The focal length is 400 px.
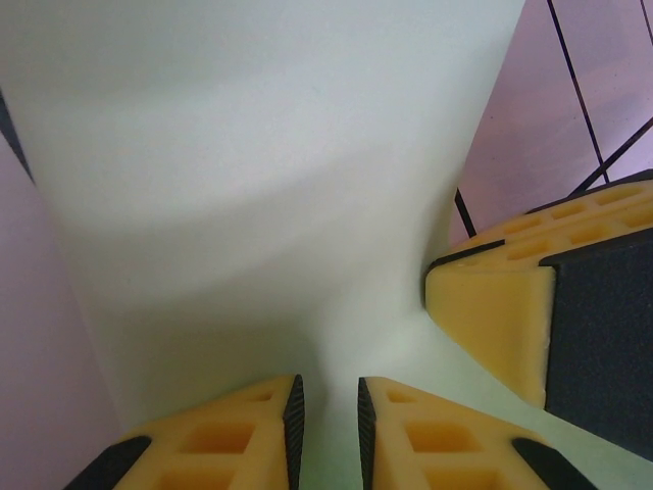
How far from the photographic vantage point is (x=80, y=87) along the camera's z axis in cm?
7.3

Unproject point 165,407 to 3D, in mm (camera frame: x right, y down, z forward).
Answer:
(-31, 32, 79)

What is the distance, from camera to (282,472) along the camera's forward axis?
68 mm

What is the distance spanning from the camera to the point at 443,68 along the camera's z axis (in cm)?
13.0

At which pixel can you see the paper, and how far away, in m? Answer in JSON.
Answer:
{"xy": [256, 184], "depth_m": 0.090}

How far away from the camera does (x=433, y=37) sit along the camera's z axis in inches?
5.04

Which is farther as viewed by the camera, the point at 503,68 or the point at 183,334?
the point at 503,68

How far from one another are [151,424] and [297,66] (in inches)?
3.28

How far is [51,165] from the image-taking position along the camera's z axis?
0.235ft

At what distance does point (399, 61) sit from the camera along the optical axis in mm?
119

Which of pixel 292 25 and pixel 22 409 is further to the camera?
pixel 292 25

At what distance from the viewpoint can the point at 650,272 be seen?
7.5cm

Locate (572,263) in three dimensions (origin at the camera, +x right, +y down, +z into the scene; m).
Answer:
(0.050, 0.003, 0.080)

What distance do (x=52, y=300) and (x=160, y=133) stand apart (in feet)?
0.121

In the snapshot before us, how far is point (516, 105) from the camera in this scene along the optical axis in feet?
0.501

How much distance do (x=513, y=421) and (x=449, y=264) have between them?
68 millimetres

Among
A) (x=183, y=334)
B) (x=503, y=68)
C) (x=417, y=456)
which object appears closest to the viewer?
(x=417, y=456)

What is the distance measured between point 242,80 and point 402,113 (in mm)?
50
